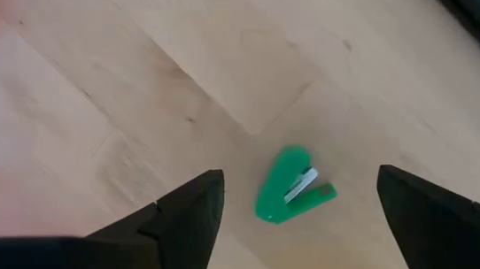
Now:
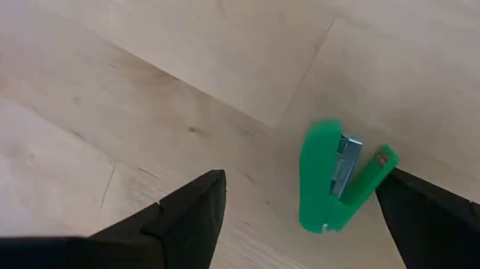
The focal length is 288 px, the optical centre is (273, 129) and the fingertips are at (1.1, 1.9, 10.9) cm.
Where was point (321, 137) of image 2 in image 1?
[294, 159]
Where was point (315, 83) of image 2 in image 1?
[293, 116]
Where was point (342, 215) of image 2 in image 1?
[284, 215]
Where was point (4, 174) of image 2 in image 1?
[5, 112]
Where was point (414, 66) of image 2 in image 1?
[362, 124]
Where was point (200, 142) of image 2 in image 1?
[191, 131]
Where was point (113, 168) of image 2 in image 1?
[110, 131]
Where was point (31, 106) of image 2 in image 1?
[51, 59]
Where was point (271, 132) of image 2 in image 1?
[250, 139]
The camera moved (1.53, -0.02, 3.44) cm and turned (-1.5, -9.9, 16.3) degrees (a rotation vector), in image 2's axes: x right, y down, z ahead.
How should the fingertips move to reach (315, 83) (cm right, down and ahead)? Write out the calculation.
Match in image 1: (293, 116)
Lens distortion: small
Corrected for the turn = (293, 116) rotated by (1.5, 9.9, -16.3) degrees = (338, 96)
Disparity in x = 338 - 315 = 23 px
Pixels from centre = 338 - 273 = 65 px
Depth = (focal length · move right - pixels from centre · move ahead) / disparity = (288 · 1.53 - 65 · 3.44) / 23 = (440.64 - 223.6) / 23 = 217.04 / 23 = 9.4 cm
Right of the camera = (x - centre x) · depth / focal length = (315 - 273) · 9.4 / 288 = 1.4 cm
Down from the camera = (y - centre y) · depth / focal length = (83 - 129) · 9.4 / 288 = -1.5 cm
Offset = (right, down, depth) - fingertips = (1.4, -1.5, 9.4) - (1.1, 1.9, 10.9) = (0.3, -3.4, -1.5) cm
Between the fingers? no
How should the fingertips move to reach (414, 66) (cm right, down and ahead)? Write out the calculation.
Match in image 1: (362, 124)
Lens distortion: small
Corrected for the turn = (362, 124) rotated by (1.5, 9.9, -16.3) degrees = (413, 82)
Disparity in y = 82 - 66 = 16 px
Pixels from centre = 82 - 129 = -47 px
Depth = (focal length · move down - pixels from centre · move ahead) / disparity = (288 · (-0.02) - (-47) · 3.44) / 16 = (-5.76 - (-161.68)) / 16 = 155.92 / 16 = 9.7 cm
Right of the camera = (x - centre x) · depth / focal length = (414 - 273) · 9.7 / 288 = 4.7 cm
Down from the camera = (y - centre y) · depth / focal length = (66 - 129) · 9.7 / 288 = -2.1 cm
Offset = (right, down, depth) - fingertips = (4.7, -2.1, 9.7) - (1.1, 1.9, 10.9) = (3.6, -4.0, -1.2) cm
Between the fingers? no
